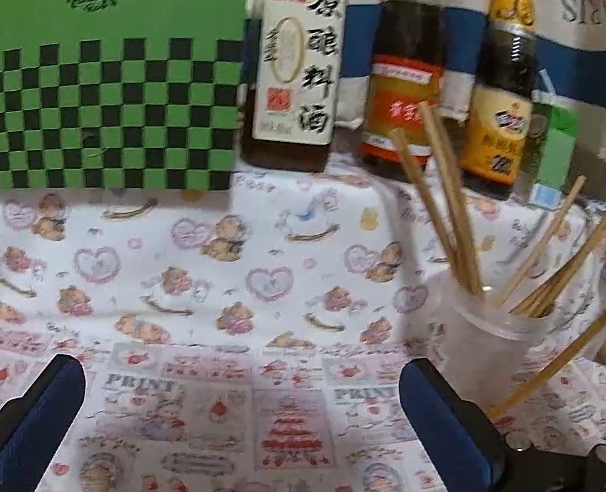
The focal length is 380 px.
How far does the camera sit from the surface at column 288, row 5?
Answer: 23 cm
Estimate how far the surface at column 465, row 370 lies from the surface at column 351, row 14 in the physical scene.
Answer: 29 cm
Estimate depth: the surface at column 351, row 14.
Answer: 27 cm
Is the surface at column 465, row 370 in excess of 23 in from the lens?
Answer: No
